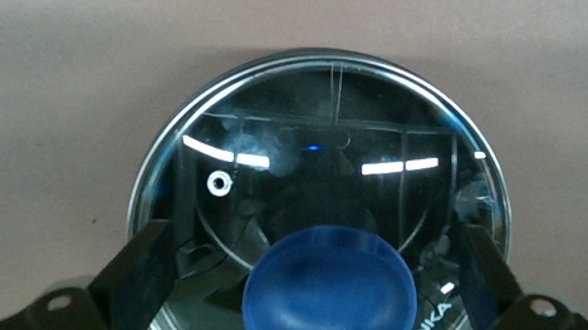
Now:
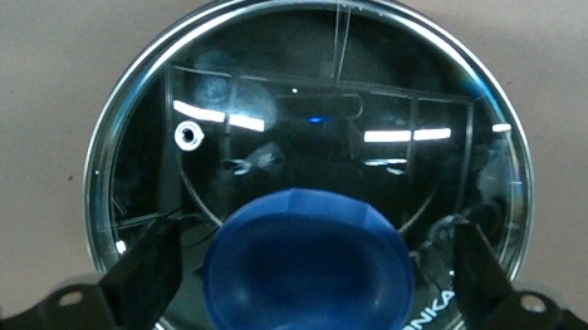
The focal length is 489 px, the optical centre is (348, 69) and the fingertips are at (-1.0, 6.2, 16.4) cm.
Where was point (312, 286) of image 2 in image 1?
[331, 306]
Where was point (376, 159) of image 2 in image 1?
[373, 190]
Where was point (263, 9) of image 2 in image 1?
[276, 72]
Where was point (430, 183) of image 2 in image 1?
[421, 208]
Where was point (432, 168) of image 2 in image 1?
[423, 195]
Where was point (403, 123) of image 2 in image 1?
[396, 155]
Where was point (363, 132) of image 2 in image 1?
[360, 165]
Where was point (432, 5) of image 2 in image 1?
[416, 51]
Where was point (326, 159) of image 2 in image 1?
[329, 190]
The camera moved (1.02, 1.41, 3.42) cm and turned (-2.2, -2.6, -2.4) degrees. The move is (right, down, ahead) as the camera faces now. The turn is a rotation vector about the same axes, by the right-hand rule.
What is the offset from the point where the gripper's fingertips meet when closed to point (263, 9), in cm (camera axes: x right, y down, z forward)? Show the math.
In image 1: (276, 72)
Lens distortion: small
Without the rotation = (276, 72) rotated by (2.2, 2.6, 2.4) degrees = (299, 51)
Parallax in y = 51 - 9 = 42 px
Pixels from centre = 51 - 69 = -18 px
Depth = (focal length · move down - pixels from centre · move ahead) / parallax = (489 · 1.41 - (-18) · 3.42) / 42 = (689.49 - (-61.56)) / 42 = 751.05 / 42 = 17.9 cm
Right of the camera = (x - centre x) · depth / focal length = (263 - 348) · 17.9 / 489 = -3.1 cm
Down from the camera = (y - centre y) · depth / focal length = (9 - 69) · 17.9 / 489 = -2.2 cm
From the fingertips = (right, down, depth) - fingertips = (-3.1, -2.2, 17.9) - (-1.0, 6.2, 16.4) = (-2.1, -8.4, 1.5) cm
Between the fingers? no
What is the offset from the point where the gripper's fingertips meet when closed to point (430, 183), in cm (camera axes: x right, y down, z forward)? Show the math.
In image 1: (421, 208)
Lens distortion: small
Without the rotation = (421, 208) rotated by (2.2, 2.6, 2.4) degrees = (437, 192)
Parallax in y = 192 - 183 = 9 px, too small to triangulate
Depth ≈ 20.6 cm
Right of the camera = (x - centre x) · depth / focal length = (430 - 348) · 20.6 / 489 = 3.5 cm
Down from the camera = (y - centre y) · depth / focal length = (183 - 69) · 20.6 / 489 = 4.8 cm
From the fingertips = (right, down, depth) - fingertips = (3.5, 4.8, 20.6) - (-1.0, 6.2, 16.4) = (4.5, -1.4, 4.2) cm
Between the fingers? no
